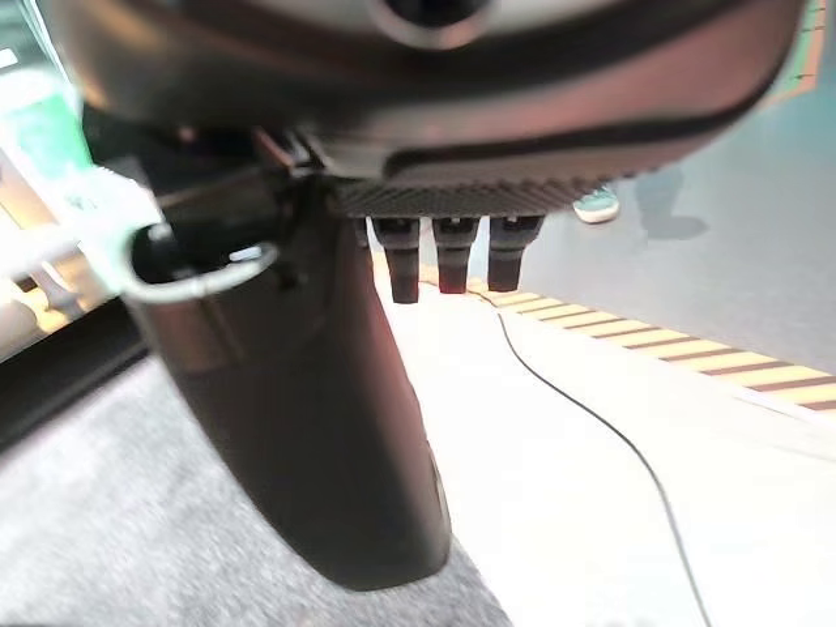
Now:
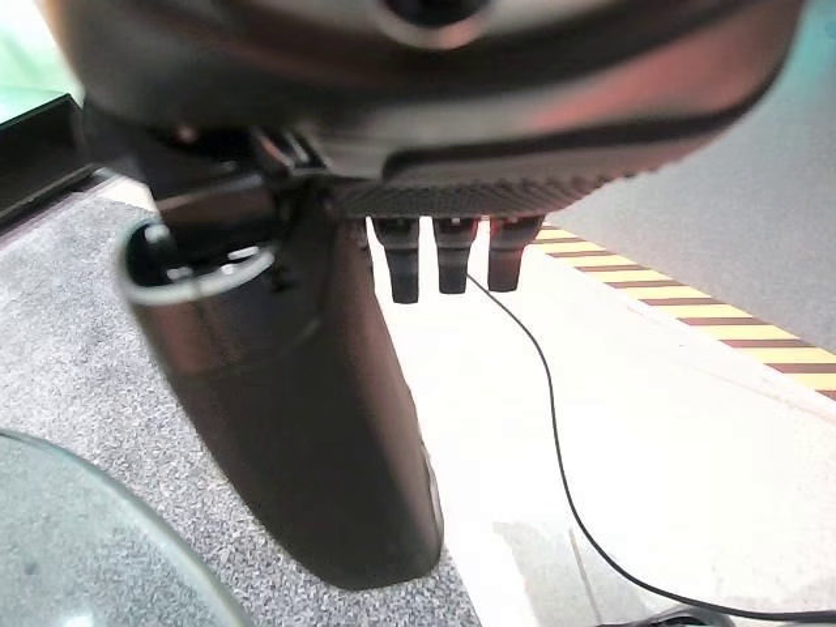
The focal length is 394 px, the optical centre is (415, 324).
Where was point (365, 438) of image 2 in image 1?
on the gripper
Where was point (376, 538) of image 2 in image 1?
on the gripper
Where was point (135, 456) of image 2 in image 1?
[210, 610]
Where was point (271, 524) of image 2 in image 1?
on the gripper
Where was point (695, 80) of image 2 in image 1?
on the gripper
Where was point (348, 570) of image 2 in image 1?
on the gripper
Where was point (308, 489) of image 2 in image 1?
on the gripper
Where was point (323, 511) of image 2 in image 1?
on the gripper
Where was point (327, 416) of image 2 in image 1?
on the gripper
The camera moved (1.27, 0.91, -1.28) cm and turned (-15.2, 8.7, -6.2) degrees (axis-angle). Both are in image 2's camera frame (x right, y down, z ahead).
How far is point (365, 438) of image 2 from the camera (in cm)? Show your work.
Same point in image 1: it moves with the camera, so can't triangulate
Depth by eye ≈ 7.0 cm
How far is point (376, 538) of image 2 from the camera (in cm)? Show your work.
Same point in image 1: it moves with the camera, so can't triangulate
Depth by eye ≈ 8.5 cm
